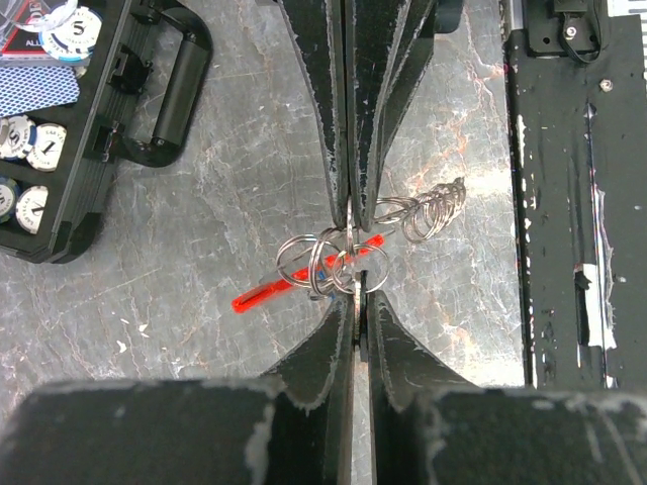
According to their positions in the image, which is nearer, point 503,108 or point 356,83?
point 356,83

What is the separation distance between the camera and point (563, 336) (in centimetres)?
35.2

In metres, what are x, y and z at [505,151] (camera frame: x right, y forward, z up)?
(0.159, 0.367, 0.080)

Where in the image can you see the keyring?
(329, 271)

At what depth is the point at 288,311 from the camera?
38.5 centimetres

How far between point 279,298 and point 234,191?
103mm

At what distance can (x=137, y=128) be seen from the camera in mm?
409

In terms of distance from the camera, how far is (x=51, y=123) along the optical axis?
37.4 cm

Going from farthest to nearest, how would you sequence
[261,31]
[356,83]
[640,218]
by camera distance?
1. [261,31]
2. [640,218]
3. [356,83]

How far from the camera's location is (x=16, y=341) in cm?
41.7

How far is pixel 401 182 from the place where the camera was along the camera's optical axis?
1.239 ft

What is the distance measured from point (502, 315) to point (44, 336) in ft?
1.328

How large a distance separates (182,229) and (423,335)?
231 mm

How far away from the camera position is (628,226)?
34.7 cm

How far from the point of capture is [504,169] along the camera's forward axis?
1.201ft

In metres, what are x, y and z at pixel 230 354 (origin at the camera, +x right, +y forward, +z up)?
(-0.079, 0.390, -0.097)

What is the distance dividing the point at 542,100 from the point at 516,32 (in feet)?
0.214

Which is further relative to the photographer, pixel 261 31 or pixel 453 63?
pixel 261 31
